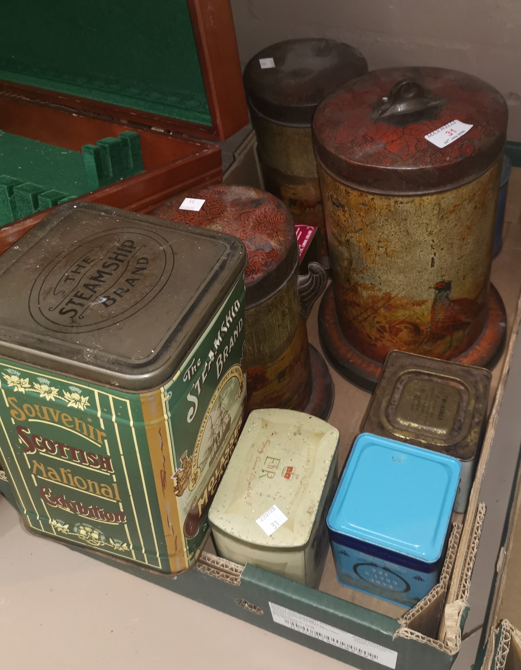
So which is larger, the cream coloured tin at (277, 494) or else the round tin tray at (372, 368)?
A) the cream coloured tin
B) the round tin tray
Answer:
B) the round tin tray
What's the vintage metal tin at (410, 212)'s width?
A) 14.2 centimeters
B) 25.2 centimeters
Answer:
A) 14.2 centimeters
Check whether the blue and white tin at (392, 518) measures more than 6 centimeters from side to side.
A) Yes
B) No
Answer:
A) Yes
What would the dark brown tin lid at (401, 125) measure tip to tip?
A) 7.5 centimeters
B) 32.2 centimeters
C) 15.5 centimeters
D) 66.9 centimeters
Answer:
C) 15.5 centimeters
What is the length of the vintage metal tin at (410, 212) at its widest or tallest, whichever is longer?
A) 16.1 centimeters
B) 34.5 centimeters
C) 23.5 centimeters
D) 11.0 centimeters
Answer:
C) 23.5 centimeters
